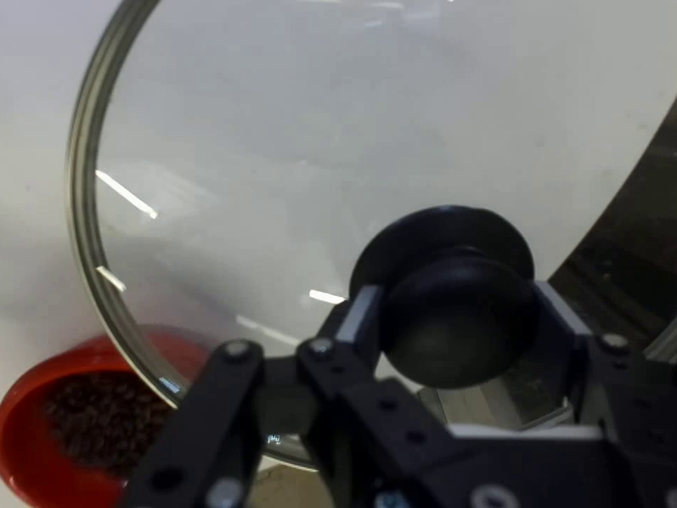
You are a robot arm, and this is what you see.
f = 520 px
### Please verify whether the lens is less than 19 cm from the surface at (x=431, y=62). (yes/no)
no

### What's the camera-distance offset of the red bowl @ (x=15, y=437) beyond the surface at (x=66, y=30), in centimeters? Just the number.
7.0

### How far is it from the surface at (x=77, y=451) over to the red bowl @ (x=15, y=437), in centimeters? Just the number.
4.9

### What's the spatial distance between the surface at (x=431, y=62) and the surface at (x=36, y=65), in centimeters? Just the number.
20.9

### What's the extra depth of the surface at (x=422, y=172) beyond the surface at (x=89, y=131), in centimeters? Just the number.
15.5

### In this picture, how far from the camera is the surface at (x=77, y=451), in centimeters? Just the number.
37.4

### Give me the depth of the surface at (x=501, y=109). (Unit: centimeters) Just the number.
30.5

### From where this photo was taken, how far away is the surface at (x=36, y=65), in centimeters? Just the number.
27.4

